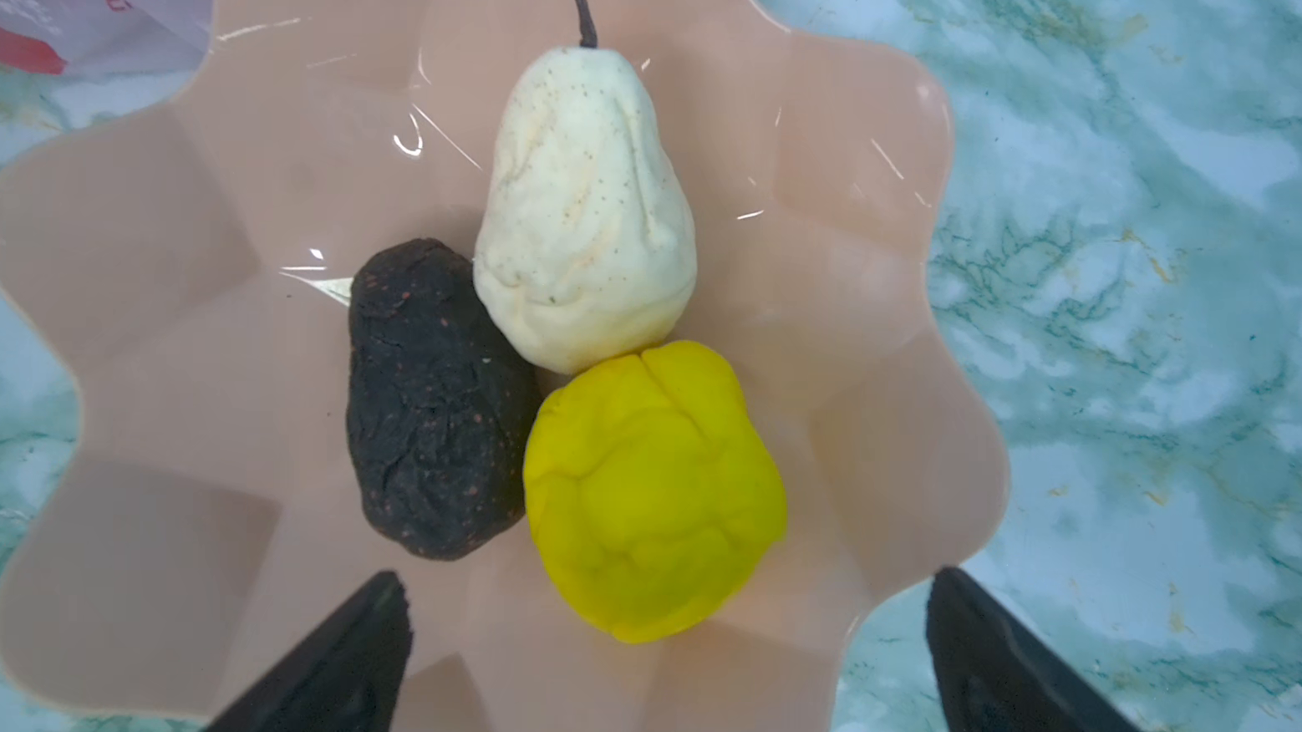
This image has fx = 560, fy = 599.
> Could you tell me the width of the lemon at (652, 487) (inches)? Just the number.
2.3
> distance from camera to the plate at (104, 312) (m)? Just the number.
0.147
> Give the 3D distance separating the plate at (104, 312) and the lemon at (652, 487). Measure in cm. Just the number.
15.0
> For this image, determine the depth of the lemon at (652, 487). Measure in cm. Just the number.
12.9
